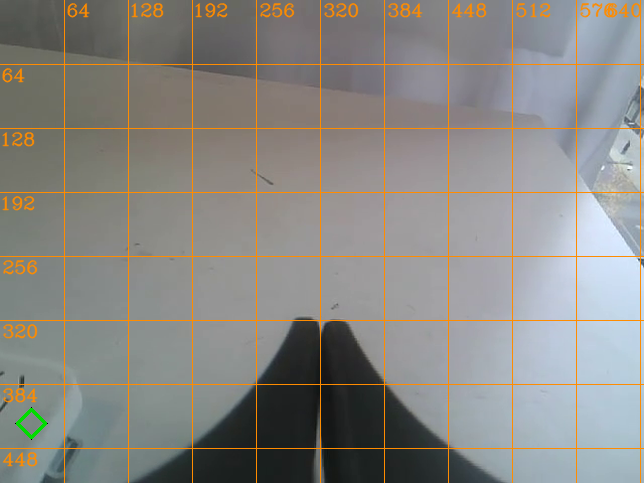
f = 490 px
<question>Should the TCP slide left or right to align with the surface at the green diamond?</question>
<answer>Left.</answer>
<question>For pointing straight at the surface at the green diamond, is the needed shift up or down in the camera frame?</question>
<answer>Down.</answer>
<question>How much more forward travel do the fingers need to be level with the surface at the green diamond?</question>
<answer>~86 mm.</answer>
